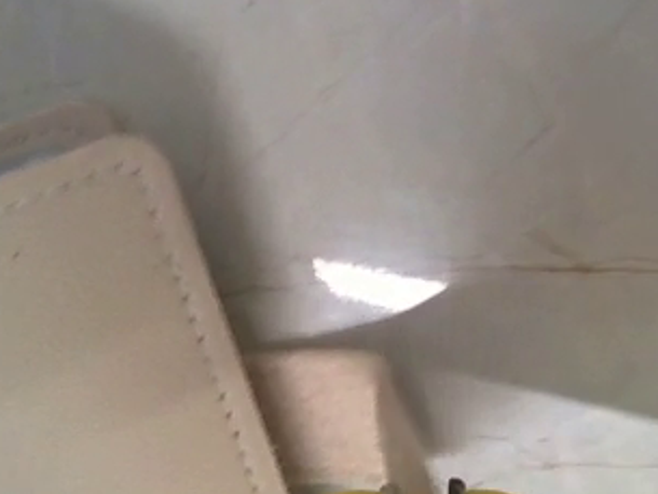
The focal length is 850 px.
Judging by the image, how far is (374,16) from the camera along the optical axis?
0.10 m

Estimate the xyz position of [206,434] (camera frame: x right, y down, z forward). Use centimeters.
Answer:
(-1.6, 2.5, 11.5)

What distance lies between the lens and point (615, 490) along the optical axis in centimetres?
10.7

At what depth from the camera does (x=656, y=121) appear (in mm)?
87

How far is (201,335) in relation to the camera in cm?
11.1

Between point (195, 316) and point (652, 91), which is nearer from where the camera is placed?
point (652, 91)

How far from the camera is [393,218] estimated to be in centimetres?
10.5

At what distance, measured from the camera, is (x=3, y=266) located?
10.1 centimetres

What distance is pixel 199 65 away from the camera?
10.8cm

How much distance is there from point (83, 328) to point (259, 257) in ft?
0.08

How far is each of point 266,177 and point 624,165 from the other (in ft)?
0.15

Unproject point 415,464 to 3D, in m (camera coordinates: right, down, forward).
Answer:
(0.012, 0.030, 0.117)

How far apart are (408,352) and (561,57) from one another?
0.144 ft

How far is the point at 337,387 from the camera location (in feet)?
0.39

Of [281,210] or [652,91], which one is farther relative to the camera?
[281,210]

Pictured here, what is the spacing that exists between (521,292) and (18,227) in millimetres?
59

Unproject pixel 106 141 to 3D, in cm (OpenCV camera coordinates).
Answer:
(-2.6, -1.2, 10.1)

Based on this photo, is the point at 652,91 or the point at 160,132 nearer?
the point at 652,91

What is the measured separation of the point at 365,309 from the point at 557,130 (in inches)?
1.41

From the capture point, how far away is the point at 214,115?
110 millimetres

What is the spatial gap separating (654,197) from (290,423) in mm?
62
